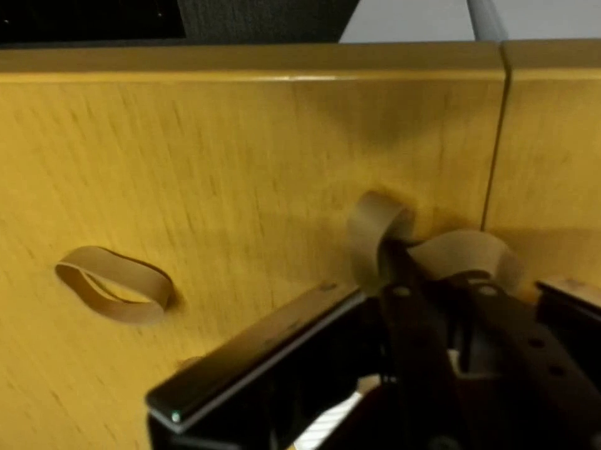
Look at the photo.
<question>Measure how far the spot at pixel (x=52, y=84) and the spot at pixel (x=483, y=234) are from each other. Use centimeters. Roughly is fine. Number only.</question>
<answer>15</answer>
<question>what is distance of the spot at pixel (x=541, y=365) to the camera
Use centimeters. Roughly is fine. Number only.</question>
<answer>9</answer>
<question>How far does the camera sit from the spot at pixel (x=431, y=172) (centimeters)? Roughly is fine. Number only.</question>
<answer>15</answer>
